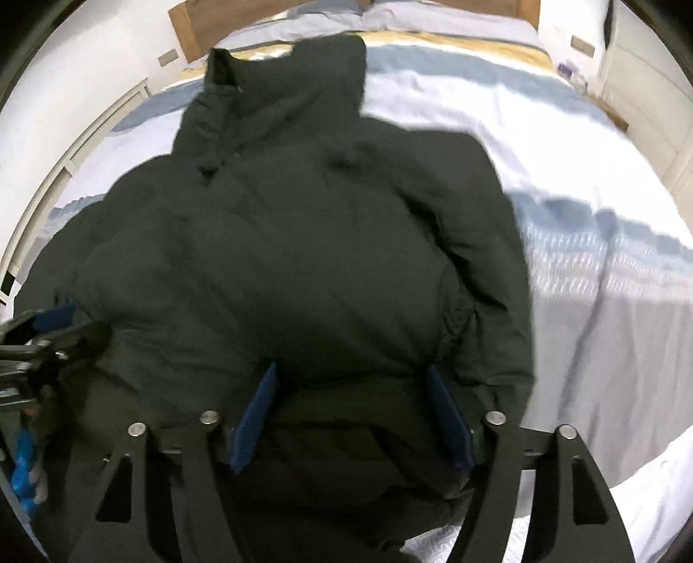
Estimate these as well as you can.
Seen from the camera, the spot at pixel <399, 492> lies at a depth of 77 millimetres.
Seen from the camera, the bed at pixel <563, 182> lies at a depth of 204 millimetres.
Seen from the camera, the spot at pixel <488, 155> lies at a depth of 149 millimetres.
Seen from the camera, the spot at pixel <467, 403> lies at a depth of 81 millimetres.
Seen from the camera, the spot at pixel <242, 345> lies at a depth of 114 millimetres.
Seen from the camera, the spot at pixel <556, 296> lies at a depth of 156 millimetres.
